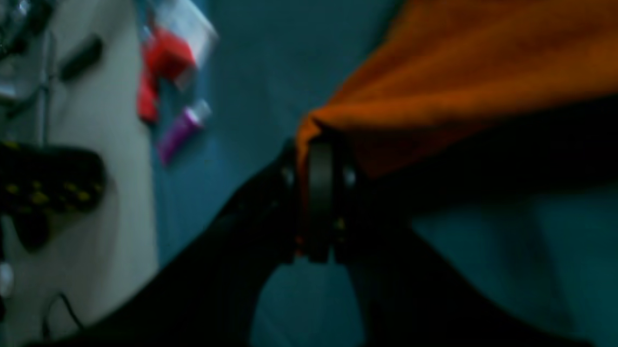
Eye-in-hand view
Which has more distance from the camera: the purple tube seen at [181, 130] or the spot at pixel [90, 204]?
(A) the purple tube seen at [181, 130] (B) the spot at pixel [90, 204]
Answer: (B) the spot at pixel [90, 204]
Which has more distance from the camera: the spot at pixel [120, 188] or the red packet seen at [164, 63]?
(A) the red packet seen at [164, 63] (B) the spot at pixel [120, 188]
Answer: (B) the spot at pixel [120, 188]
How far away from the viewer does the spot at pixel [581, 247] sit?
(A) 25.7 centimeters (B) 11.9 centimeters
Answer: (B) 11.9 centimeters
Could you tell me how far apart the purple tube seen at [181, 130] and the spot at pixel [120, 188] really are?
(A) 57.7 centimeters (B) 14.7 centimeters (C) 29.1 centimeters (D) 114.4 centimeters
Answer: (B) 14.7 centimeters
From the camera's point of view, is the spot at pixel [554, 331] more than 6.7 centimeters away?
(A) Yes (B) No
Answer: (A) Yes
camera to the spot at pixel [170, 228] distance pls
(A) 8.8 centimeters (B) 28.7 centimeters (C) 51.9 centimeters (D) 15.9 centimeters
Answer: (B) 28.7 centimeters
